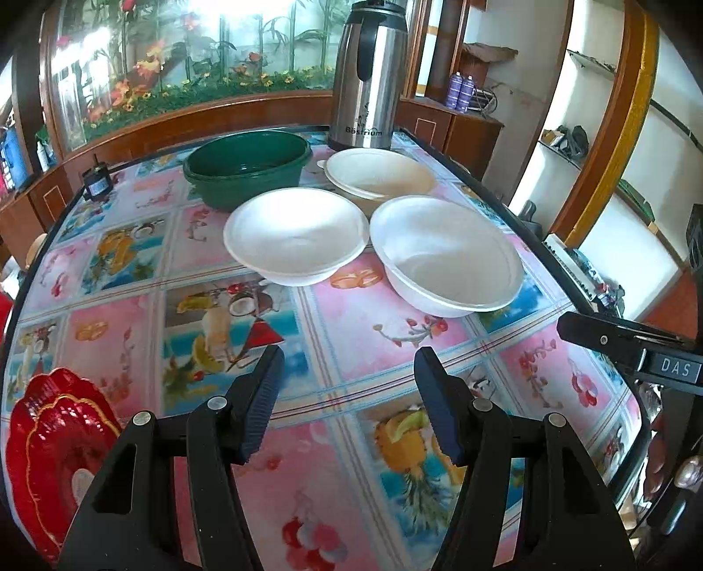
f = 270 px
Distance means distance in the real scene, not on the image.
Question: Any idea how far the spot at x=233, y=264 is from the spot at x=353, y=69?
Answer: 374 millimetres.

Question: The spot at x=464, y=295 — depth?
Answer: 261 millimetres.

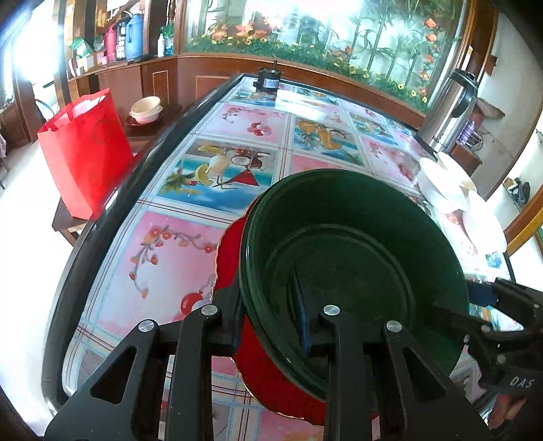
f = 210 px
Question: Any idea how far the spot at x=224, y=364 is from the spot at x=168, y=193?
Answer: 180 millimetres.

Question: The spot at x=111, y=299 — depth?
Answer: 131 millimetres.

